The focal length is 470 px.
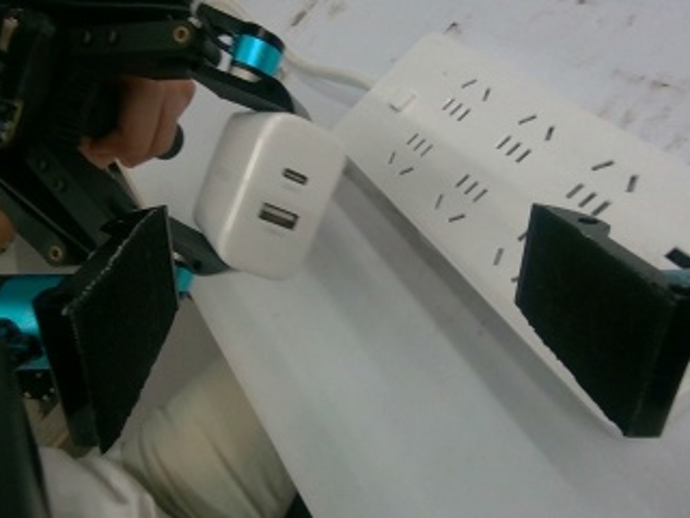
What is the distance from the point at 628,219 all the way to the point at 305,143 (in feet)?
0.414

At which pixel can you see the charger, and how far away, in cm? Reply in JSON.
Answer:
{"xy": [270, 199], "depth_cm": 13.6}

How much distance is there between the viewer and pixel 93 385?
0.240ft

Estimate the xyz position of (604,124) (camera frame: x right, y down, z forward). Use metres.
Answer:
(0.107, -0.056, 0.201)

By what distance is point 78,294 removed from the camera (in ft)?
0.231

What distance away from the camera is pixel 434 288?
0.801ft

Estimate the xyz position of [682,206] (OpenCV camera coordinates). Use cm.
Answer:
(11.9, -1.9, 17.4)

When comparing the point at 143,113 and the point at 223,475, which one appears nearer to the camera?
the point at 143,113

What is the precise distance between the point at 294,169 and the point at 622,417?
0.321 feet

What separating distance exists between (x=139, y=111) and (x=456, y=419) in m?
0.197

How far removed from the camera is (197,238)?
0.502 feet

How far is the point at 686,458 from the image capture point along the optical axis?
0.169m

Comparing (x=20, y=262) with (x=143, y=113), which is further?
(x=20, y=262)

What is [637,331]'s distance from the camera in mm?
79

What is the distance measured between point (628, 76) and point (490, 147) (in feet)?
0.259

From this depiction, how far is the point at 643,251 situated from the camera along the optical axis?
6.87 inches

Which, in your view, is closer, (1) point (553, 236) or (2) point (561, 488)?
(1) point (553, 236)

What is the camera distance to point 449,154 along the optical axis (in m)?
0.235
